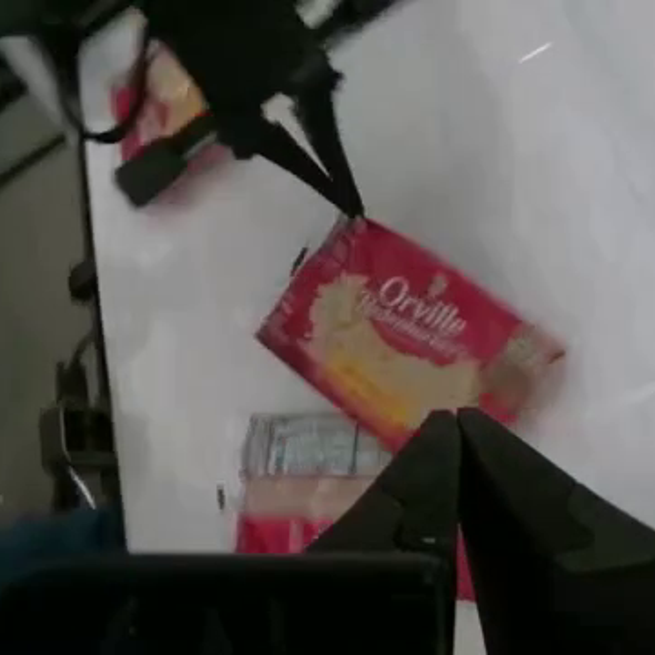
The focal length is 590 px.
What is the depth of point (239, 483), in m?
0.379
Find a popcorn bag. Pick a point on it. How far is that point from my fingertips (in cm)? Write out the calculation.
Where the fingertips would meet: pixel (450, 430), depth ≈ 10.9 cm
Popcorn bag: pixel (401, 339), depth ≈ 32.5 cm
Forward = object depth − fingertip depth = 32.5 − 10.9 = 21.6 cm
Right of the fingertips ≈ -0.6 cm
Down from the fingertips ≈ -1.4 cm
Distance = √(forward² + right² + down²) = √(21.6² + (-0.6)² + (-1.4)²) = 21.7 cm
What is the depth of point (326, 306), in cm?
34.2
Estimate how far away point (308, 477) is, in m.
0.357
